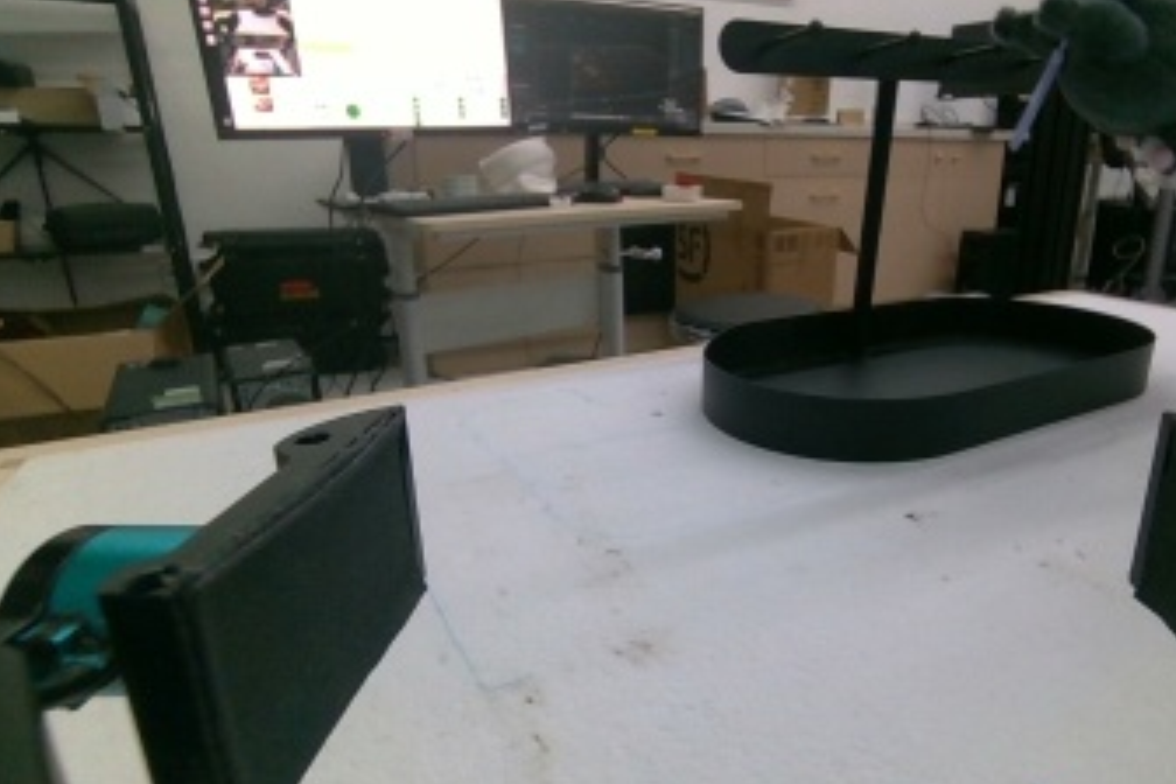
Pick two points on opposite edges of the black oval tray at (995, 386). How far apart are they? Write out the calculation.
True size ≈ 25.5 cm
Edges: (704, 403), (1149, 354)
Apparent size = √((1149 - 704)² + (403 - 354)²) = 448 px
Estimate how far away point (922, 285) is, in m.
2.790
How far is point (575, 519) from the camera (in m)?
0.306
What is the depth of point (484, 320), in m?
1.949
